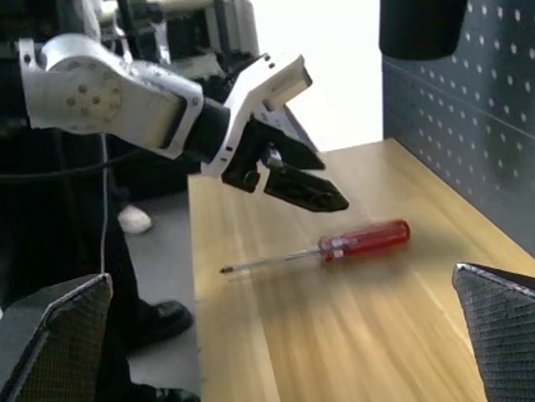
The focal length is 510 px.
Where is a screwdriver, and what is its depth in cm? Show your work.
Location: (376, 237)
Opposite edges: (226, 273), (409, 230)
Span in the image = sqrt((409 - 226)**2 + (273 - 230)**2) = 188 px
Actual span ~ 18.3 cm
Depth = focal length * actual span / span in the image = 510 * 18.3 / 188 = 49.6 cm
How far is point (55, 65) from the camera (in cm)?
32.8
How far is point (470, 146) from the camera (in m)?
0.507
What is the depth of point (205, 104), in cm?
38.8
